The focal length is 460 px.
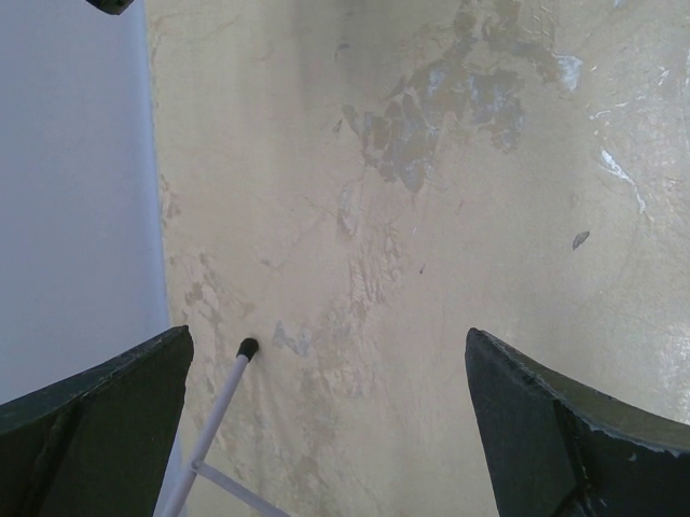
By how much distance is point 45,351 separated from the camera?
59.5cm

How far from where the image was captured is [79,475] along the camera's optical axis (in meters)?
0.086

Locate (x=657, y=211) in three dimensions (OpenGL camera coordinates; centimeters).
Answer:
(18.7, 2.8, -27.2)

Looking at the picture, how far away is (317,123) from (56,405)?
15.85 inches

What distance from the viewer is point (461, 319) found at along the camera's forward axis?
36.3 centimetres

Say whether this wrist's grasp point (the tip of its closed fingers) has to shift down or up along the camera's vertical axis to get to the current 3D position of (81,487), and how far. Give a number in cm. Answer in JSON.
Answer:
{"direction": "down", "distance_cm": 1.8}

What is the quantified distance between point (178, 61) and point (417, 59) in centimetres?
38.3

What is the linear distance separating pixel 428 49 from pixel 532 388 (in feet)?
1.104

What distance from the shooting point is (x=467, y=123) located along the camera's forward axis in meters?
0.350

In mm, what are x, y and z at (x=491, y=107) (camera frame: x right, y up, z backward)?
(107, 111, -337)

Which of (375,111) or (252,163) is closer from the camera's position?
(375,111)

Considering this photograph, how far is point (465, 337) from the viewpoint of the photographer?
1.189 feet

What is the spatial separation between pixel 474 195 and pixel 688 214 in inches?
5.31

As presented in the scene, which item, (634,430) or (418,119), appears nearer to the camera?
(634,430)

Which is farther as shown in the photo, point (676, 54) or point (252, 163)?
point (252, 163)

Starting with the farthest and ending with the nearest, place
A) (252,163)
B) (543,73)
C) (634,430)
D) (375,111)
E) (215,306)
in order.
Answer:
(215,306) > (252,163) > (375,111) > (543,73) > (634,430)

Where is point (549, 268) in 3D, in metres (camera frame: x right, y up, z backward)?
(0.141, -0.007, -0.316)

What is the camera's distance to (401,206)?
15.53 inches

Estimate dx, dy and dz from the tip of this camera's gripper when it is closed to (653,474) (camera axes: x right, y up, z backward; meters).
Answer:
(0.044, -0.001, 0.092)

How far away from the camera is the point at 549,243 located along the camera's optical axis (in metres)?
0.315

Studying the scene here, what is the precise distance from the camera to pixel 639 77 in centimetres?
27.4

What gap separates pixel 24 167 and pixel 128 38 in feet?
0.819

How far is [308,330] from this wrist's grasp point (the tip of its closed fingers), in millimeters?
336

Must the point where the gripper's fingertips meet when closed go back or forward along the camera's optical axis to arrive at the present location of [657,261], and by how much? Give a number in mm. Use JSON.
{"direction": "forward", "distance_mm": 125}

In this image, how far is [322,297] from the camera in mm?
464

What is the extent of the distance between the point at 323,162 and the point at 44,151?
40.2 cm

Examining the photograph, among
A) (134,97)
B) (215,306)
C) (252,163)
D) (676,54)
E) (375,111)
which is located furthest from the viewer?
(134,97)
